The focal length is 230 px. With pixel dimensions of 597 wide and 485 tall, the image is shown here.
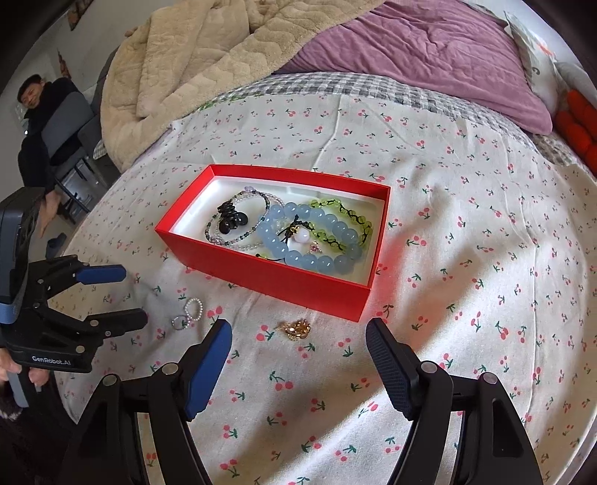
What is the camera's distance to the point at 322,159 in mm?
262

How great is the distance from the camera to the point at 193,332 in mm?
177

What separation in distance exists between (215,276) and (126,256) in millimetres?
148

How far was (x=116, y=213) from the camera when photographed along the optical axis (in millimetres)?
307

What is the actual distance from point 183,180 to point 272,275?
0.244 metres

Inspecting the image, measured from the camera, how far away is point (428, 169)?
223 millimetres

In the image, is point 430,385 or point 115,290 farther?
point 115,290

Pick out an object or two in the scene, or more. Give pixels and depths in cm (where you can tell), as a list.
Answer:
- red box [261,276]: 15.7 cm
- purple duvet [410,52]
- blue bead bracelet [317,228]
- beige blanket [194,60]
- pearl ring [194,309]
- person [34,123]

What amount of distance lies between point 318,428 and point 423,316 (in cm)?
10.8

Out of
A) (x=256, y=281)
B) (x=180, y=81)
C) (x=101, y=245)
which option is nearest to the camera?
(x=256, y=281)

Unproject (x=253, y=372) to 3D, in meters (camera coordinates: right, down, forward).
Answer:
(-0.034, 0.082, 0.156)

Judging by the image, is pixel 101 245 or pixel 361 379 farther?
pixel 101 245

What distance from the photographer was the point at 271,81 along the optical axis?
40.5 centimetres

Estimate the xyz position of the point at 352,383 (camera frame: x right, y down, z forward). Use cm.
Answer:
(3.7, 8.3, 14.0)

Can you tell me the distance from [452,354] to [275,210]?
0.177 m

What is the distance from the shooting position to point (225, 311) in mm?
180

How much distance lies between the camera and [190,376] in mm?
68

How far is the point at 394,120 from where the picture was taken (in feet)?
0.913
